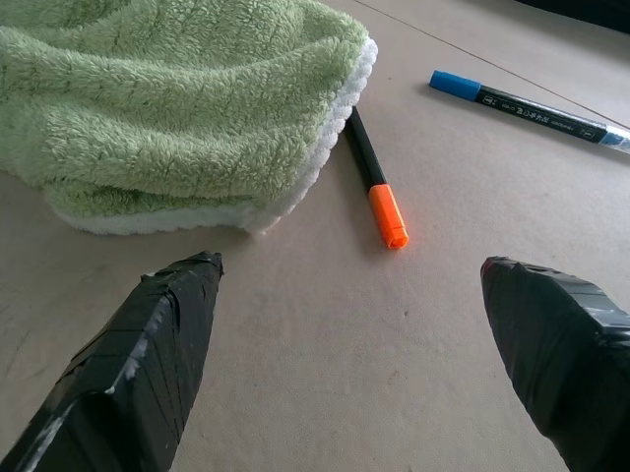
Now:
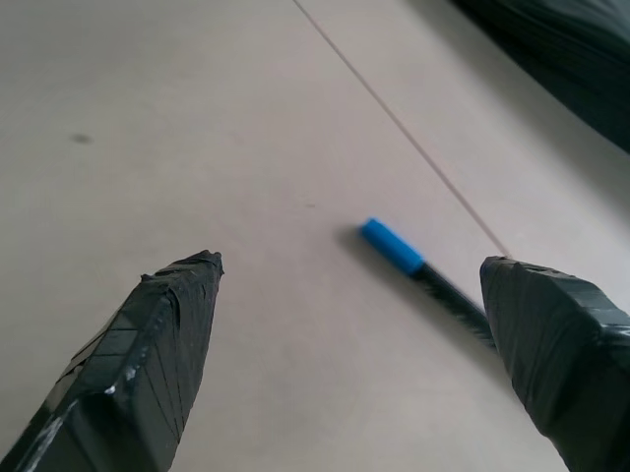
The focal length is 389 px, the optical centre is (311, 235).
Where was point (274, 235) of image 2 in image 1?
[374, 94]
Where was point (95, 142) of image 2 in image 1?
hidden
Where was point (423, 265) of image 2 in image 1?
[478, 92]
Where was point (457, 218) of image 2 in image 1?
[483, 70]
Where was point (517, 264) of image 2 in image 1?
on the gripper
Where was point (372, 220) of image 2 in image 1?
[435, 71]
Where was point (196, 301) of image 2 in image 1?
on the gripper
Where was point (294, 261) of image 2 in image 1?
[396, 104]
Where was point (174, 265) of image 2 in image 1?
on the gripper
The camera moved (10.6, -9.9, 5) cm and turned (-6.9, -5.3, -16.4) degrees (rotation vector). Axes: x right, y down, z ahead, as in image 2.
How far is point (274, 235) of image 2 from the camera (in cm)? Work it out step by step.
Match in image 1: (374, 94)
Lens distortion: small
With the camera's turn undone = (374, 94) rotated by (6.9, 5.3, 16.4) degrees = (463, 66)
Disparity in x = 463 - 274 = 189 px
Pixels from centre = 463 - 311 = 152 px
Depth = (focal length * move right - pixels from centre * move ahead) / disparity = (389 * 10.6 - 152 * 5) / 189 = (4123.4 - 760) / 189 = 3363.4 / 189 = 17.8 cm
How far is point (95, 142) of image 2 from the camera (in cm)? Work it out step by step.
Match in image 1: hidden, so can't triangulate
Estimated depth: about 18.3 cm
